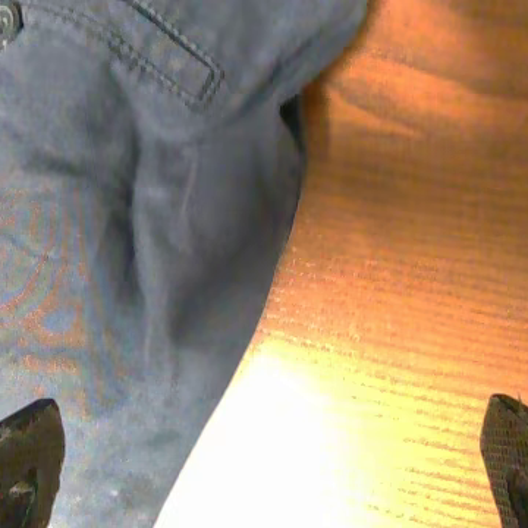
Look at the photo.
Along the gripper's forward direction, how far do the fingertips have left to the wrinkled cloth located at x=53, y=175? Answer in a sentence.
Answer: Ignoring sideways offset, the wrinkled cloth located at x=53, y=175 is ahead of the fingertips along the gripper's pointing direction by 107mm.
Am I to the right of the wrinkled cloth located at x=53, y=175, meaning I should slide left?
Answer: Yep
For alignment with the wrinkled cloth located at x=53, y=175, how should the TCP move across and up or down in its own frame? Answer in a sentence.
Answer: To line the gripper up with the wrinkled cloth located at x=53, y=175 in its own frame, it should move 83mm to the left and 26mm up.
